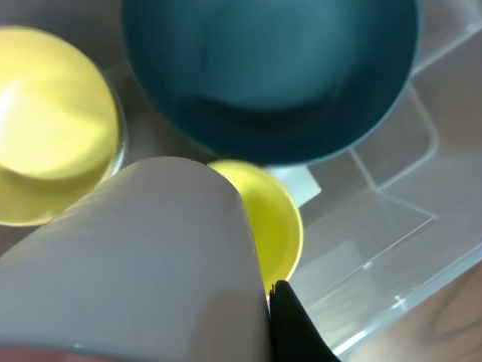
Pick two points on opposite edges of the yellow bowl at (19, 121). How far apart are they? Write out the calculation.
Real span ≈ 12.1 cm
Edge pixels: (27, 28), (27, 225)
Span in the image = 225 - 28 = 197 px
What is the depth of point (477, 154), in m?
0.30
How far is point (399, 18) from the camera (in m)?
0.19
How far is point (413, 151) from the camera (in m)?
0.29
